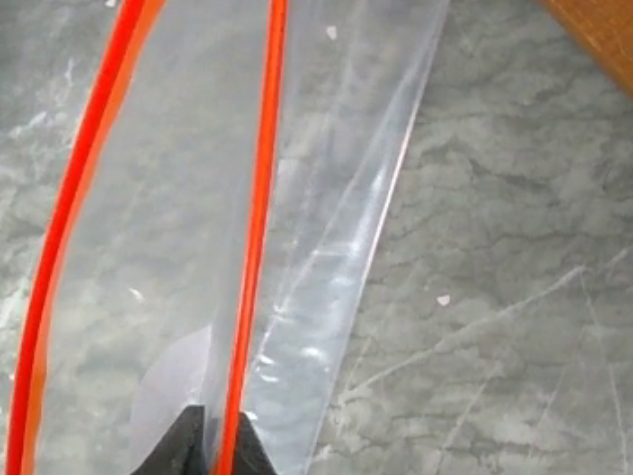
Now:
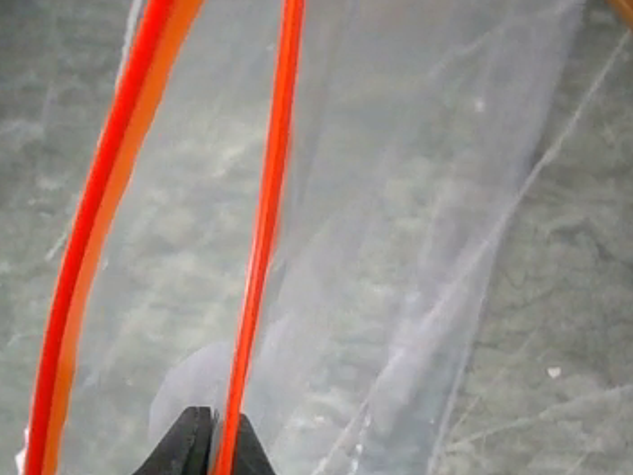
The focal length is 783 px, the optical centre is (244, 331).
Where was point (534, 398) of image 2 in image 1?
[428, 330]
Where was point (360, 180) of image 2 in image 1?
[221, 129]
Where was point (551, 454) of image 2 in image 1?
[451, 386]
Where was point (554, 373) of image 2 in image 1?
[444, 301]
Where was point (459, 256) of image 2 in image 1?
[332, 193]
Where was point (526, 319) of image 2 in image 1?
[408, 249]
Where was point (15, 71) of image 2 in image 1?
out of view
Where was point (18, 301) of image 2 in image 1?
out of view
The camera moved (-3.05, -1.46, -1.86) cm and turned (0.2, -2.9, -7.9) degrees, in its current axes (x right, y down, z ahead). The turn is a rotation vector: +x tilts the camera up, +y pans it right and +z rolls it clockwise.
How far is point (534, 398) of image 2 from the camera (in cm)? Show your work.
Same point in image 1: (428, 330)
Lens distortion: small
Without the rotation = (428, 330) rotated by (-0.2, 2.9, 7.9) degrees = (468, 361)
Parallax in x = 468 - 534 = -66 px
Pixels from centre = 468 - 244 = 224 px
Depth = (focal length × move right - pixels from centre × move ahead) / parallax = (783 × (-3.05) - 224 × (-1.86)) / (-66) = (-2388.15 - (-416.64)) / (-66) = -1971.51 / (-66) = 29.9 cm
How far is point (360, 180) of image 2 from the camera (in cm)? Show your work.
Same point in image 1: (221, 129)
Lens distortion: small
Without the rotation = (221, 129) rotated by (-0.2, 2.9, 7.9) degrees = (288, 133)
Parallax in x = 288 - 360 = -72 px
Pixels from centre = 288 - 244 = 44 px
Depth = (focal length × move right - pixels from centre × move ahead) / parallax = (783 × (-3.05) - 44 × (-1.86)) / (-72) = (-2388.15 - (-81.84)) / (-72) = -2306.31 / (-72) = 32.0 cm
